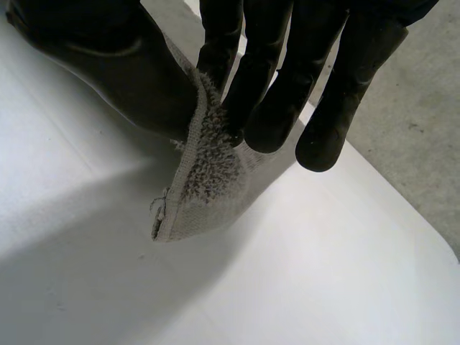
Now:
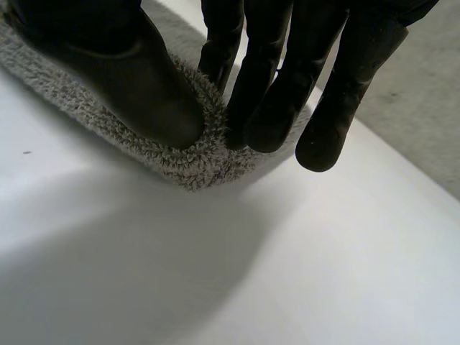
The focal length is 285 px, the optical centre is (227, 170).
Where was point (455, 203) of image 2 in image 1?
[369, 169]
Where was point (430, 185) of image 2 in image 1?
[351, 152]
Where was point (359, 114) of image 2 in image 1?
hidden
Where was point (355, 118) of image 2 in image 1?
hidden
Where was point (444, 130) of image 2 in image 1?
[368, 103]
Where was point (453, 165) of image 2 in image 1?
[372, 136]
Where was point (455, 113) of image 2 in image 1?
[377, 87]
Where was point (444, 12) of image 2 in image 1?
out of view
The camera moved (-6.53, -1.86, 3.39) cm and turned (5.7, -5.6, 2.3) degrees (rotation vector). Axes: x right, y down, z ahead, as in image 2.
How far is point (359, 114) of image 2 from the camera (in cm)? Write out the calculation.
Same point in image 1: hidden, so can't triangulate
Depth ≈ 59.2 cm
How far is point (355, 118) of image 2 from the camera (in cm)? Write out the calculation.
Same point in image 1: hidden, so can't triangulate
Depth ≈ 59.2 cm
